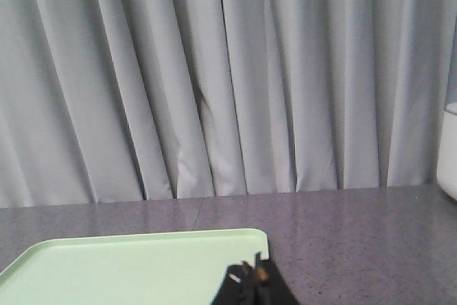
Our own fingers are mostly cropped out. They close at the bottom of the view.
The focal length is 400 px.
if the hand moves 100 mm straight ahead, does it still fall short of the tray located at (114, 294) Yes.
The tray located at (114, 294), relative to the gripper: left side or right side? left
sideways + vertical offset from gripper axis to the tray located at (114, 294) Left by 170 mm, then down by 236 mm.
